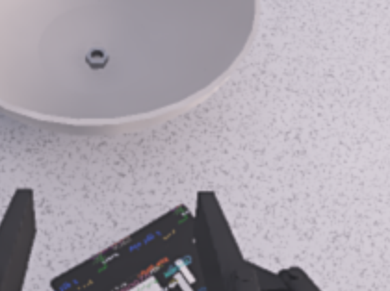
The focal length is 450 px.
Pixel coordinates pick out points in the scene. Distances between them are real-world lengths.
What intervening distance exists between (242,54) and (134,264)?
0.12 m

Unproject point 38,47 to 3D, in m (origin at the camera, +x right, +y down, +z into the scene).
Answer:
(-0.102, -0.064, 0.279)

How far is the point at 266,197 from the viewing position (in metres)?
0.27

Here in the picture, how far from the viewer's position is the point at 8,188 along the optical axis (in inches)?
9.38

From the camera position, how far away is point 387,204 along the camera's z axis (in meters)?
0.28

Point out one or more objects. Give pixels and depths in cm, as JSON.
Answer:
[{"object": "nut", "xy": [97, 61], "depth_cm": 27.3}, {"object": "card", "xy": [134, 288], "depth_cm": 22.7}]

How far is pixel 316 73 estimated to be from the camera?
315 millimetres

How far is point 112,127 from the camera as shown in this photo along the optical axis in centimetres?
19.8

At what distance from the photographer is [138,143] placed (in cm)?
26.6

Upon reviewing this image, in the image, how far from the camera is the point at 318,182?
10.84 inches

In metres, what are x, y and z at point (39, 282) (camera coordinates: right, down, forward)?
(-0.079, 0.073, 0.219)

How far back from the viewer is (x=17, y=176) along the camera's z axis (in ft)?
0.80
